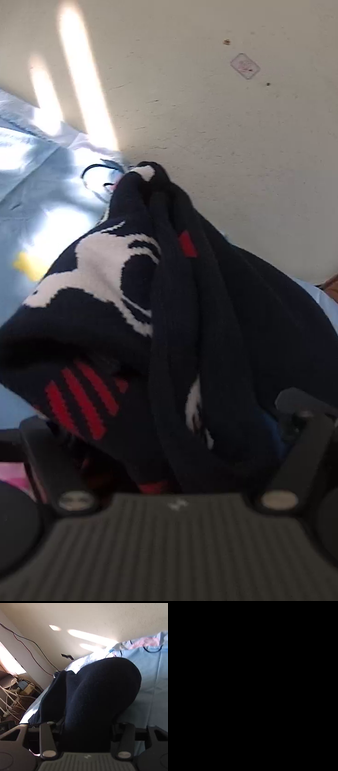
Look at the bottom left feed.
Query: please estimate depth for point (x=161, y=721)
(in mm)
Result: 139
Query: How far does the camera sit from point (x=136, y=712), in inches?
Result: 7.1
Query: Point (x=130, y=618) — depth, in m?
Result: 0.355
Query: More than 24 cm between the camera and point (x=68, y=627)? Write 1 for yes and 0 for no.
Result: 1
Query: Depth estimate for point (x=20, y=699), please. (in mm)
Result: 716
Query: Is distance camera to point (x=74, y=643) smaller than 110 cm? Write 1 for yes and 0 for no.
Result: 1
